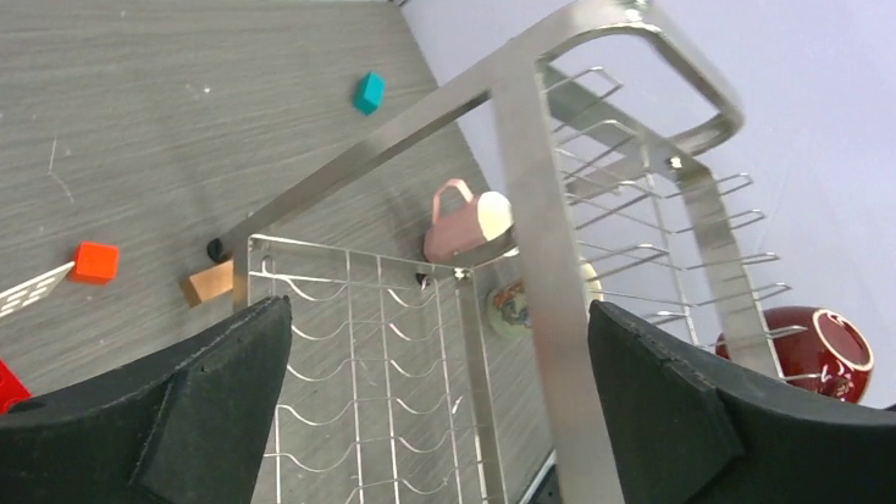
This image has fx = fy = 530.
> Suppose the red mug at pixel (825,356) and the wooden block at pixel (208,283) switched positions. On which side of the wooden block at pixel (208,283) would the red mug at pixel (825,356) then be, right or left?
left
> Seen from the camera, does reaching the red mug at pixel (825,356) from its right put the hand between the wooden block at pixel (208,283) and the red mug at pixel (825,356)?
no
